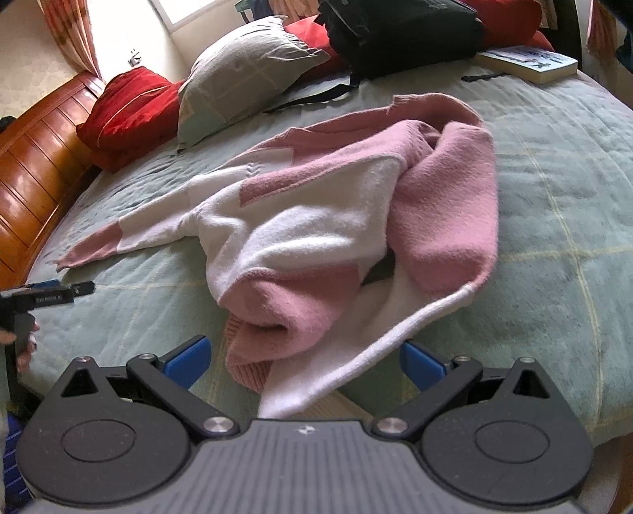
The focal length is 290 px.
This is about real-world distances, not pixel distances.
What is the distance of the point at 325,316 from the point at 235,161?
0.335 m

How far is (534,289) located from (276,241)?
0.661ft

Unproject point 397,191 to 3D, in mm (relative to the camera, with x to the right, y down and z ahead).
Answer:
(67, -59, 204)

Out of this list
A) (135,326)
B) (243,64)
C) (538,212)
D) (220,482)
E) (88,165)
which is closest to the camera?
(220,482)

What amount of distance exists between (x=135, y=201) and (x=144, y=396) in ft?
2.120

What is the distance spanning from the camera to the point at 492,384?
74 mm

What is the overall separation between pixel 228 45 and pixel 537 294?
92.8cm

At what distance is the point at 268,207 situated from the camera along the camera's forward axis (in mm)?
248

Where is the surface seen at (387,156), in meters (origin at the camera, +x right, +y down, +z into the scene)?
(0.057, -0.082, 0.193)

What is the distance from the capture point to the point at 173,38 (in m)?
1.789

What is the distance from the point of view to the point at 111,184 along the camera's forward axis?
0.841 metres

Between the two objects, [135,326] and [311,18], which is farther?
[311,18]

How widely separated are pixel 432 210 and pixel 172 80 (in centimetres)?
254.8

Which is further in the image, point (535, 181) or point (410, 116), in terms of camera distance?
point (410, 116)

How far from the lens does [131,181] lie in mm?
712

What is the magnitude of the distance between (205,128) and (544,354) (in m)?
0.786

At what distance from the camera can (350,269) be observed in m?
0.204

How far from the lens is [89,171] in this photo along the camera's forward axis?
3.541ft

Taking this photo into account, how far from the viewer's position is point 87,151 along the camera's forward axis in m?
1.065

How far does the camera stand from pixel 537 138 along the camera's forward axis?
26.5cm

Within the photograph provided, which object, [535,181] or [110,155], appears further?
[110,155]

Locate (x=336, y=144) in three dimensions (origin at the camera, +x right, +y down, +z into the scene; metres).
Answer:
(0.040, -0.170, 0.369)

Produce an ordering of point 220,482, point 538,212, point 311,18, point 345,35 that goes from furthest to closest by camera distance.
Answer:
point 311,18 > point 345,35 > point 538,212 > point 220,482
